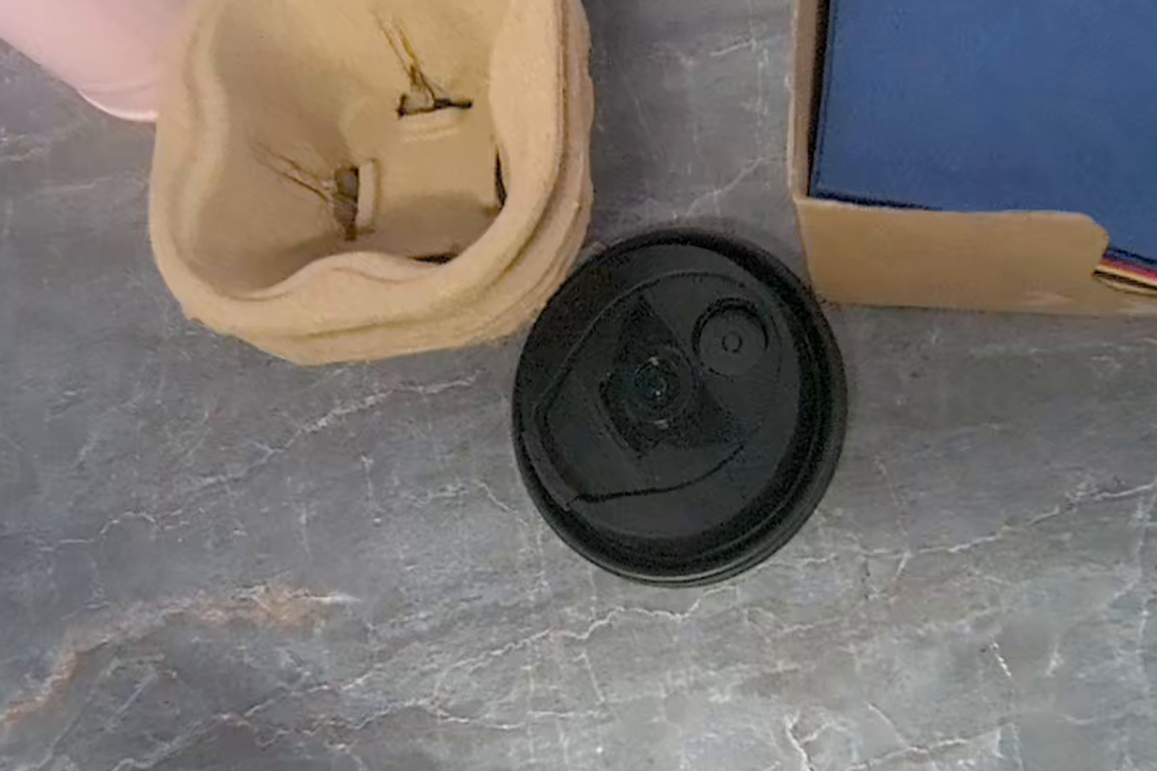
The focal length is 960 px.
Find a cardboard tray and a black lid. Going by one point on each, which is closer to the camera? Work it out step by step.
Cardboard tray: at (985, 261), depth ≈ 20.9 cm
Black lid: at (680, 385), depth ≈ 23.9 cm
Depths: 20.9 < 23.9
Closer to the camera: cardboard tray
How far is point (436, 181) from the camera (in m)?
0.264
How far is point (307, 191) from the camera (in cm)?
25.8
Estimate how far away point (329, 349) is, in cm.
22.8
